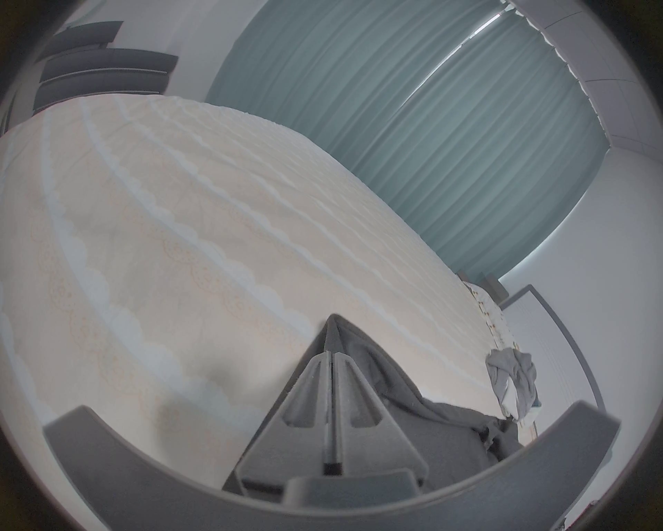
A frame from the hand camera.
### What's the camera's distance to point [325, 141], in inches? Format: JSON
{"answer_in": 47.2}

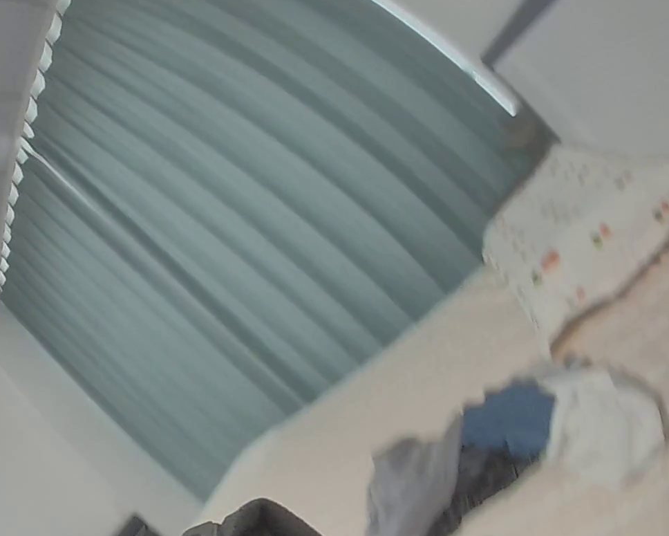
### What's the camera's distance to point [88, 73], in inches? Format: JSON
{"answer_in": 64.5}

